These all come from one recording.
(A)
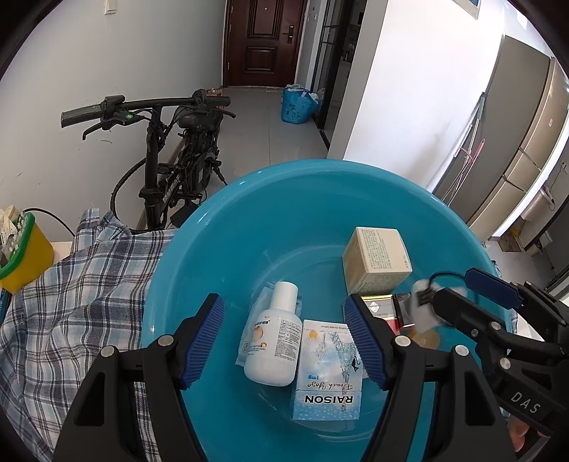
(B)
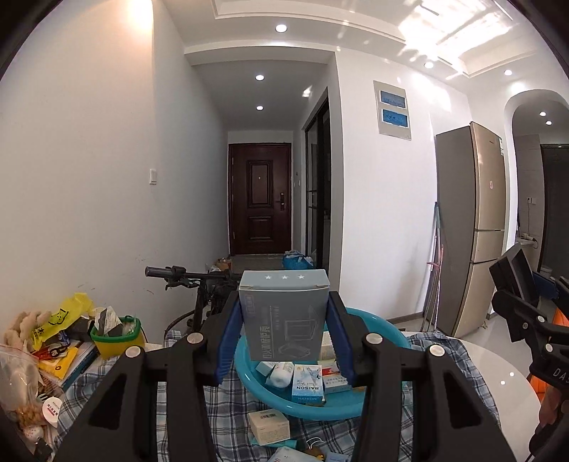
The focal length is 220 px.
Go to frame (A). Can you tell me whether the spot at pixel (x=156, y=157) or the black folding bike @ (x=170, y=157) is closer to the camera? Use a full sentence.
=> In the comparison between the spot at pixel (x=156, y=157) and the black folding bike @ (x=170, y=157), the closer to the camera is the spot at pixel (x=156, y=157).
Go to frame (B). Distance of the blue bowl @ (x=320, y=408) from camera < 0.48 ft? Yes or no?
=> no
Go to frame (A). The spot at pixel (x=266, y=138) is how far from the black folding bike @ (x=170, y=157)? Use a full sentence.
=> From the black folding bike @ (x=170, y=157) to the spot at pixel (x=266, y=138) it is 3 ft.
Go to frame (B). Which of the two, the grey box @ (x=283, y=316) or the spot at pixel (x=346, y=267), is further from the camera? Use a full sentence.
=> Measured from the camera, the farther of the grey box @ (x=283, y=316) and the spot at pixel (x=346, y=267) is the spot at pixel (x=346, y=267).
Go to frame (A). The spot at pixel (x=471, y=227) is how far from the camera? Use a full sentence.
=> The camera sees the spot at pixel (x=471, y=227) at a depth of 4 ft.
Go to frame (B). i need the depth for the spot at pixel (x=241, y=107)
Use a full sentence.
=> The picture puts the spot at pixel (x=241, y=107) at a depth of 9 ft.
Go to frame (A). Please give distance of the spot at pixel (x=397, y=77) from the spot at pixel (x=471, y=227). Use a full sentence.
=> Measured point to point, the spot at pixel (x=397, y=77) and the spot at pixel (x=471, y=227) are 4 ft apart.
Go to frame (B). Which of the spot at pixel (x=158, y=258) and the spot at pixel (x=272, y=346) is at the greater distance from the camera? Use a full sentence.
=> In terms of distance to the camera, between the spot at pixel (x=158, y=258) and the spot at pixel (x=272, y=346) the larger belongs to the spot at pixel (x=158, y=258).
